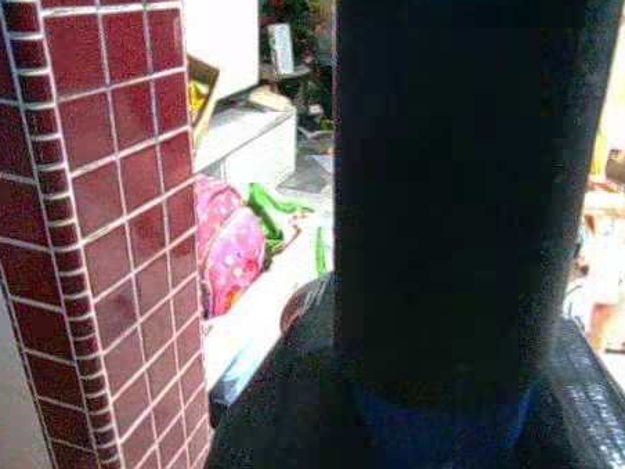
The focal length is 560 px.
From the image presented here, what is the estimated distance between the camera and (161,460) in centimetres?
57.2

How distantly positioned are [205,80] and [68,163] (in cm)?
63.1

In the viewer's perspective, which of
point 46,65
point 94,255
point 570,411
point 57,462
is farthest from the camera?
point 57,462

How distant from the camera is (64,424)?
1.574ft

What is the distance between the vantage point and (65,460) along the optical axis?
0.506 m

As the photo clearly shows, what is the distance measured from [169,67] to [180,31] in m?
0.032

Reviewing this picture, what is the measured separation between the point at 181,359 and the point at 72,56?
0.312 m

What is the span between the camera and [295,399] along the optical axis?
60 millimetres

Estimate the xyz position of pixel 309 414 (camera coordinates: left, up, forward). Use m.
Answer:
(0.000, -0.019, 0.059)

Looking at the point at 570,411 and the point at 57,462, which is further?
the point at 57,462

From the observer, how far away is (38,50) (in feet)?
1.116

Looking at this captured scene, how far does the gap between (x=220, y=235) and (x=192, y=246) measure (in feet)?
0.872

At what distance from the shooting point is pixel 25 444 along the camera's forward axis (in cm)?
53.0

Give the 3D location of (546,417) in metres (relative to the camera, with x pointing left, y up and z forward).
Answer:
(-0.025, -0.020, 0.057)

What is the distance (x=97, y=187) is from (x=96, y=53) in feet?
0.288

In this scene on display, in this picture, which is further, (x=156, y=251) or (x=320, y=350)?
(x=156, y=251)

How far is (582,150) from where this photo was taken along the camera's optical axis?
0.192ft

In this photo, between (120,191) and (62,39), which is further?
(120,191)

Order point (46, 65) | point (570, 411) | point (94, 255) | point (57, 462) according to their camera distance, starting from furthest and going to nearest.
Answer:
point (57, 462), point (94, 255), point (46, 65), point (570, 411)

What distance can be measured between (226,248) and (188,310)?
0.836ft

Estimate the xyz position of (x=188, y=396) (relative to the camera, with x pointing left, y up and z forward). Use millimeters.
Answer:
(130, -171, 601)

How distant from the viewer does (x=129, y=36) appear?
406 millimetres

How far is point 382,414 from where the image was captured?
0.194 feet
